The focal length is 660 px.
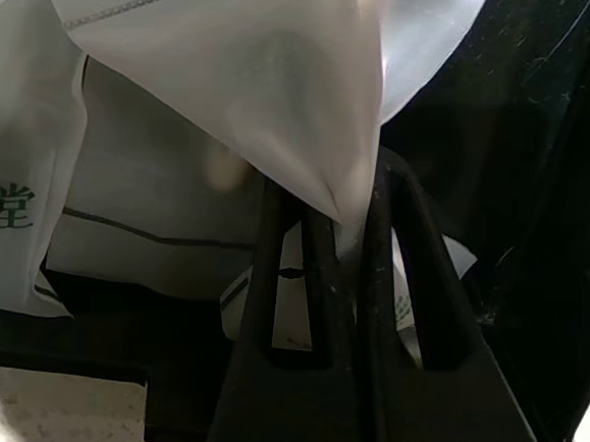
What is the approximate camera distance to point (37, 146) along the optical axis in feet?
0.40

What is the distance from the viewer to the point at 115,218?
136 millimetres

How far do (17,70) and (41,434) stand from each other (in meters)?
0.11

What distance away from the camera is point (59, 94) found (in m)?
0.12

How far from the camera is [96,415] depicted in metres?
0.18

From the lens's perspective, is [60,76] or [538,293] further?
[538,293]

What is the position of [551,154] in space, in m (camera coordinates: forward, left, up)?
(0.139, -0.054, 0.014)

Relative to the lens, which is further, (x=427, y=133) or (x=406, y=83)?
(x=427, y=133)

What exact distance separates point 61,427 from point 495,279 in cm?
12.0

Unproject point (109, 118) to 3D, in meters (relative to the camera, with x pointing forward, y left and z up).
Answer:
(0.126, 0.036, 0.020)

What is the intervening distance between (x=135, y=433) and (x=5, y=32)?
114mm

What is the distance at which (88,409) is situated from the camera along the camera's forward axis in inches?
6.98

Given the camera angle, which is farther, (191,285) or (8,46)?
(191,285)

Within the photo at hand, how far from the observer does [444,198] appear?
0.15m

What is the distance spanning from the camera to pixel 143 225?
137 millimetres

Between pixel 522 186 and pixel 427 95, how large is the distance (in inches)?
1.19

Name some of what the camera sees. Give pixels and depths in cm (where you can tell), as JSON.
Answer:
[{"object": "drawer", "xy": [550, 128], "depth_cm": 13.8}, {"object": "clear plastic packet", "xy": [286, 57]}]

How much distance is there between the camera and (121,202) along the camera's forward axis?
0.13 m
